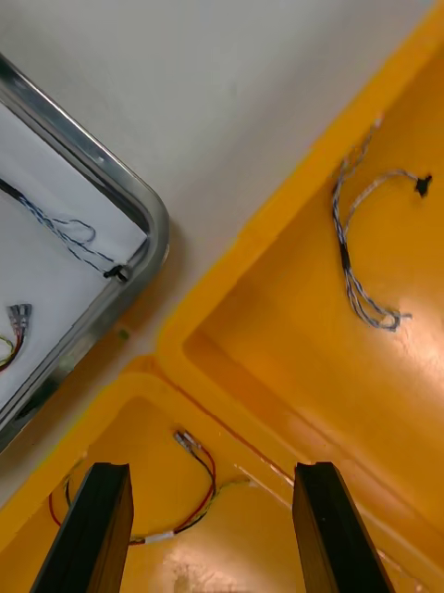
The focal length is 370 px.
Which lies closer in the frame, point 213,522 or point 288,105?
point 288,105

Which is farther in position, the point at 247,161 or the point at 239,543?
the point at 239,543

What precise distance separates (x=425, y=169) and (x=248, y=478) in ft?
0.87

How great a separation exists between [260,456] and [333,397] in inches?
3.58

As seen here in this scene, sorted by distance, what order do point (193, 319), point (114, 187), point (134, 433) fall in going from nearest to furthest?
1. point (193, 319)
2. point (114, 187)
3. point (134, 433)

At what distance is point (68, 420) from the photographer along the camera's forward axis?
0.917ft

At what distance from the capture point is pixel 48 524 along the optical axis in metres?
0.29

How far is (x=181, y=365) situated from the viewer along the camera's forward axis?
20.7 centimetres

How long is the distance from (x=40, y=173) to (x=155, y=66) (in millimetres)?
109

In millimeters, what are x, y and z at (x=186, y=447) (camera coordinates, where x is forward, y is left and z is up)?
(276, 21, -115)

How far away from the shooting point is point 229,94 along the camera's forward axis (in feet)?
0.82

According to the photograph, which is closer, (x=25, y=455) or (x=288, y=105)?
(x=288, y=105)

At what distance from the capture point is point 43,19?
24.2cm

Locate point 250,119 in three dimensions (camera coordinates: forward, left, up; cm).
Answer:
(25.4, -2.5, 12.3)

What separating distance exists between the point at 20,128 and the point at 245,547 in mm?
359

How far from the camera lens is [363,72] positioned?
25.1 cm

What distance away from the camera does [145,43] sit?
245 millimetres

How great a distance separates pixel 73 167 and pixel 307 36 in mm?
184

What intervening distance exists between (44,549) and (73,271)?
0.743ft

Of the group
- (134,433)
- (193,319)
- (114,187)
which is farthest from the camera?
(134,433)

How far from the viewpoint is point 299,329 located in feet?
0.89

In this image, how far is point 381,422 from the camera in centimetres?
28.1

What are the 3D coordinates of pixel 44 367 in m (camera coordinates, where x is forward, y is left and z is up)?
(0.257, 0.120, -0.050)
